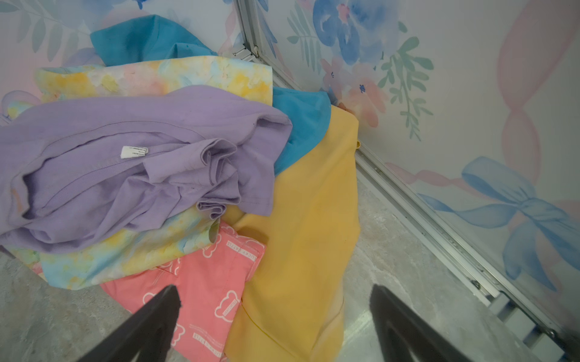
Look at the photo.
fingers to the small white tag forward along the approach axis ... 17.1 cm
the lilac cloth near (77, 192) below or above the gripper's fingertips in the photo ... above
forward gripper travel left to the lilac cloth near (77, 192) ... 13.2 cm
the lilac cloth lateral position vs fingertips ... left by 21.2 cm
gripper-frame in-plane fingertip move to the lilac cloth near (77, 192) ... left by 21.2 cm; down by 2.3 cm
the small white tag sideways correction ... left by 16.9 cm
